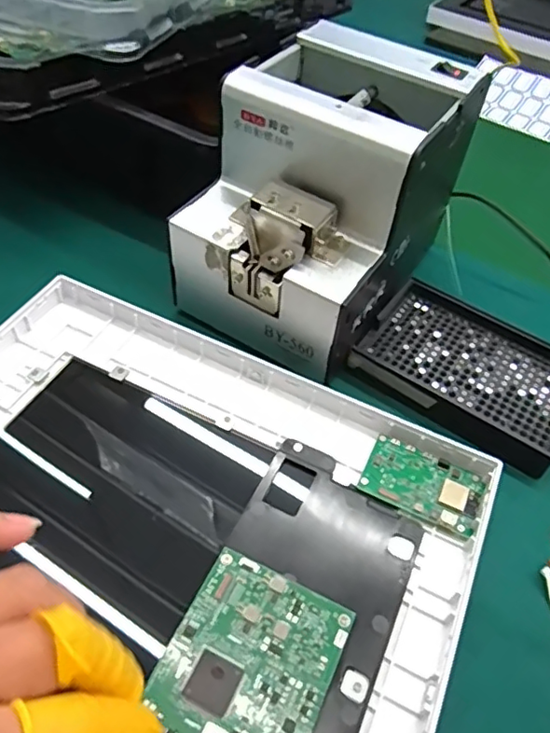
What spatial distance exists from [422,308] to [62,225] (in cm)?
36.7

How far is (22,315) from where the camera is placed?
0.360 metres

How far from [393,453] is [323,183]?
16.5 centimetres

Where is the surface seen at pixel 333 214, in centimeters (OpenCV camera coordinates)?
(3.3, -8.7, 32.5)

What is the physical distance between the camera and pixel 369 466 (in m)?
0.319

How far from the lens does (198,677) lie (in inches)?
9.46

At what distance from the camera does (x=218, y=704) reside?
236 millimetres

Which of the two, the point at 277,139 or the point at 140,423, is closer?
the point at 277,139

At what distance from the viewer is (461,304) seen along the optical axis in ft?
1.385

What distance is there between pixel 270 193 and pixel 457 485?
7.71 inches

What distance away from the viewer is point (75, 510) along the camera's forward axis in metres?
2.001

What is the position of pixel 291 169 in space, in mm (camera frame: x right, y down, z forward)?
(10, -120, 344)

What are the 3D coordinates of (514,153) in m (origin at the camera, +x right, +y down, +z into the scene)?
(0.270, -0.241, 0.640)

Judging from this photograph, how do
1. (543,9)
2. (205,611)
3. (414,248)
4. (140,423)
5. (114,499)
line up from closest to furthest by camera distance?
(205,611)
(414,248)
(543,9)
(140,423)
(114,499)

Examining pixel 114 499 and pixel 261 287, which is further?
pixel 114 499

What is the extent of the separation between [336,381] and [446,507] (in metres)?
0.109

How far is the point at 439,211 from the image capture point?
0.434 meters

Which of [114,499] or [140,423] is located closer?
[140,423]

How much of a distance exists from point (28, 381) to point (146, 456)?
0.897 metres

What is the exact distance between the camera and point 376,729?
24.0cm

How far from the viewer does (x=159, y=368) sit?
0.356 m

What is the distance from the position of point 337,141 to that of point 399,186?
4.4cm

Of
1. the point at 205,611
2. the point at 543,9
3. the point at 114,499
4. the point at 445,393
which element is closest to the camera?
the point at 205,611
